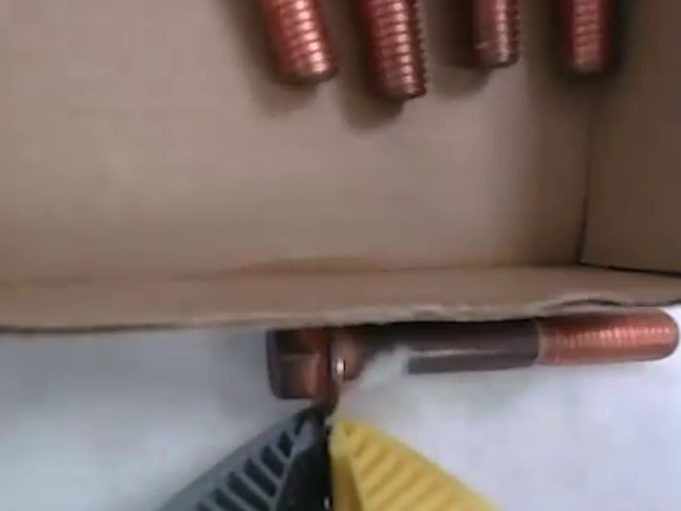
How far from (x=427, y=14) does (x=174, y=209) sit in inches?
2.48

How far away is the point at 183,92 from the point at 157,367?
0.173 ft

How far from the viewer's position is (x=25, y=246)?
0.429 feet

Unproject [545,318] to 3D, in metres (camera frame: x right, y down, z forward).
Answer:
(0.041, 0.013, 0.138)

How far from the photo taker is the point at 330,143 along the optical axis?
0.139 meters

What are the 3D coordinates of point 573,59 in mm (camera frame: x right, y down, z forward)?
(45, -38, 137)

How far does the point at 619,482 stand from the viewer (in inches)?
5.90

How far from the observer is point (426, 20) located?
0.142 meters

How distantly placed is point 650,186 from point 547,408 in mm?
50

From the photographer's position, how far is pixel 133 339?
135 millimetres

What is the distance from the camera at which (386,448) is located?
0.389ft

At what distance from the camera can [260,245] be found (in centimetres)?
13.7

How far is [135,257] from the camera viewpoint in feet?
0.438

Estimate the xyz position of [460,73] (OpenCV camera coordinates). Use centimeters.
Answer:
(2.4, -3.7, 14.3)

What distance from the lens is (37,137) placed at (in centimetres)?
13.2

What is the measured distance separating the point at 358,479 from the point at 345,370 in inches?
0.94

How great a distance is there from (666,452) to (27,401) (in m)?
0.134

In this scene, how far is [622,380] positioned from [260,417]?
79 millimetres
